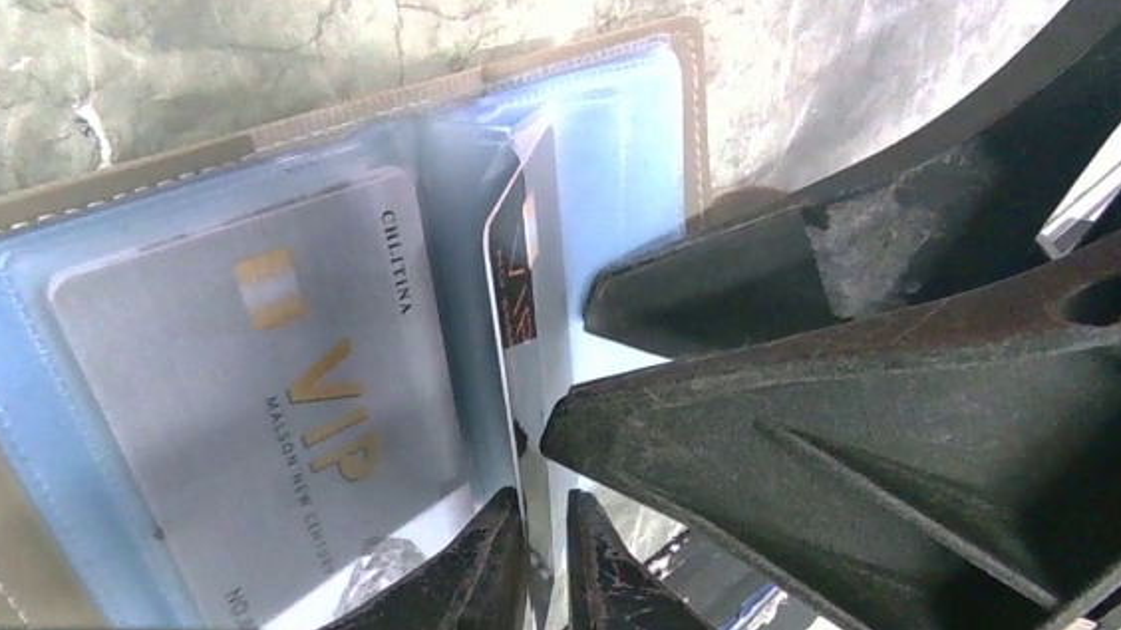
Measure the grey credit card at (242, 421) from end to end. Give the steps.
Real size: about 5.4 cm
Endpoints: (125, 460), (443, 357)
Apparent size = sqrt((443 - 125)^2 + (460 - 357)^2) = 334 px
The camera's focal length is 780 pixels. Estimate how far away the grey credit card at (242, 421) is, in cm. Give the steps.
Depth = focal length * real size / apparent size = 780 * 5.4 / 334 = 12.6 cm
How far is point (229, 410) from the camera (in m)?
0.118
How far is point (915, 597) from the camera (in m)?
0.130
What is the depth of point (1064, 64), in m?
0.131
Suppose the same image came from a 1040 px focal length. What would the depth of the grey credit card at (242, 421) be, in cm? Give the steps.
Depth = focal length * real size / apparent size = 1040 * 5.4 / 334 = 16.8 cm
